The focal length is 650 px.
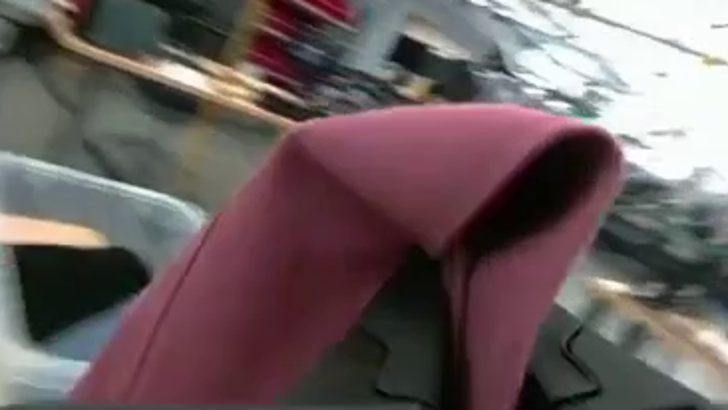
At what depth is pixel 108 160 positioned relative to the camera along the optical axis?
10.923 feet

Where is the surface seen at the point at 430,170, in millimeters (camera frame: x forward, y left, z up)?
(93, -10, 5)

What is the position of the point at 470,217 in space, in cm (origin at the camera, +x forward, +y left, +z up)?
(8.8, -1.4, -0.2)

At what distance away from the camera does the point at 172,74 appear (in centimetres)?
220.2

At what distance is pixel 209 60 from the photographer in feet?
9.07

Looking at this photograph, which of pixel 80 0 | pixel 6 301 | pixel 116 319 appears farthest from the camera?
pixel 80 0

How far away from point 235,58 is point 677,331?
2186mm

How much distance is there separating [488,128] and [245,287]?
4.7cm

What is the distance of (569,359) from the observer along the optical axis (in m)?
0.07

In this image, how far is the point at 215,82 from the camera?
2.46 meters

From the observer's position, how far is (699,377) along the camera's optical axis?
242.1cm

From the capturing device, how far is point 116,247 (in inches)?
19.82

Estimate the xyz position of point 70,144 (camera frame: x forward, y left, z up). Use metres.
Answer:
(2.560, 1.162, 0.244)

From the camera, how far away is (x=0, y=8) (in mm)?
1854

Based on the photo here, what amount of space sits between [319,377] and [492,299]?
2.8 cm

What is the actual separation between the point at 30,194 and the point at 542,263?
1.661 feet

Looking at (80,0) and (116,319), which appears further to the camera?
(80,0)

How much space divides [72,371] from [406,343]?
29.3 cm

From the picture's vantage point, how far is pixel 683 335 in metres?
2.37

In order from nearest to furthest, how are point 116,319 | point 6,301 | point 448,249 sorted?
point 448,249
point 6,301
point 116,319

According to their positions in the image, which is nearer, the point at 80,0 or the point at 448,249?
the point at 448,249

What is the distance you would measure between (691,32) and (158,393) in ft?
14.60
